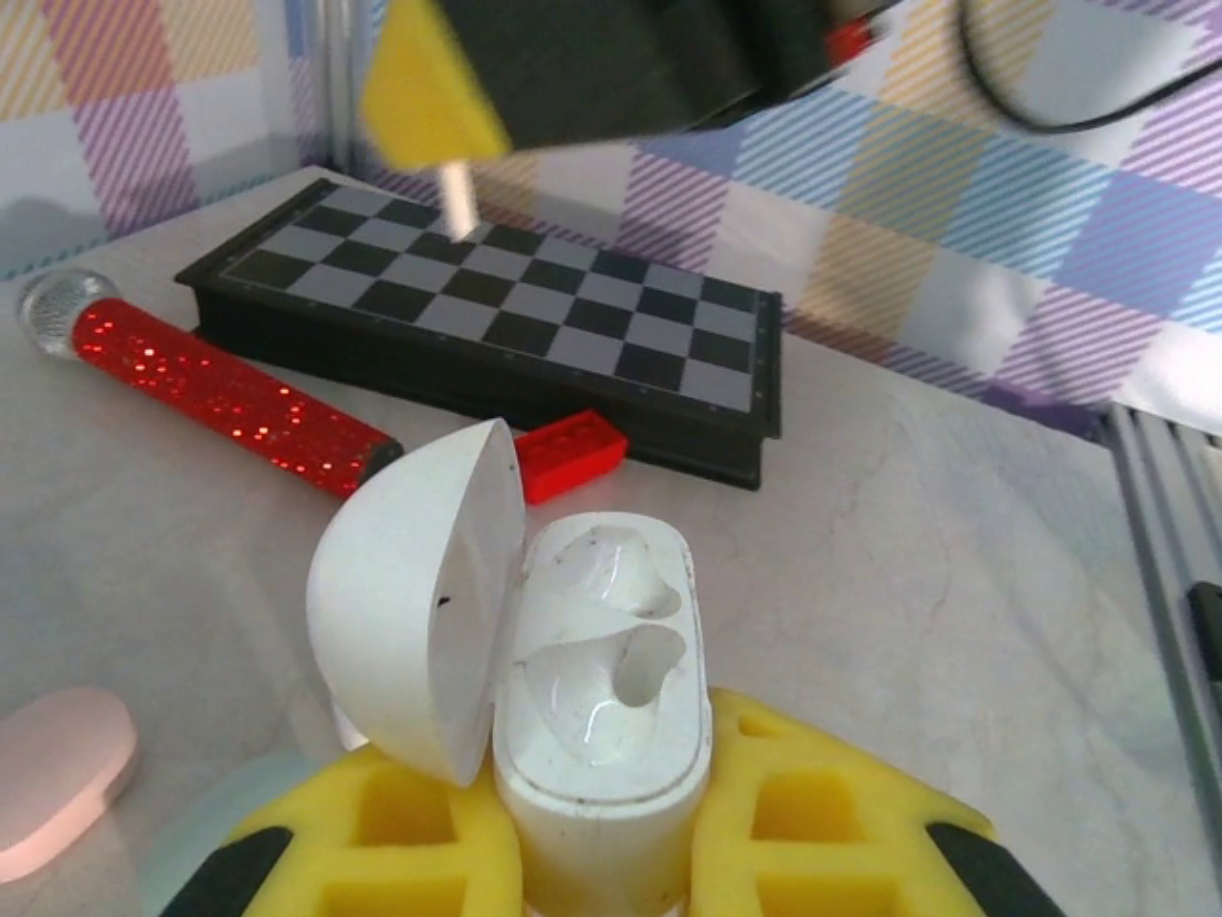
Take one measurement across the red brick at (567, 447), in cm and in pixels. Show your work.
Real size: about 3.6 cm
Edge pixels: (557, 421), (582, 483)
Size in the image = sqrt((582 - 557)^2 + (483 - 421)^2) = 67 px
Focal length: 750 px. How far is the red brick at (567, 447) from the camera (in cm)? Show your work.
Depth = focal length * real size / size in the image = 750 * 3.6 / 67 = 40.3 cm
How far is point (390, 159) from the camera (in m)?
0.161
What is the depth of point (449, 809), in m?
0.065
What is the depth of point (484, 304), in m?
0.465
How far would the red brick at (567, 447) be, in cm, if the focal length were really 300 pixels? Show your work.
Depth = focal length * real size / size in the image = 300 * 3.6 / 67 = 16.1 cm
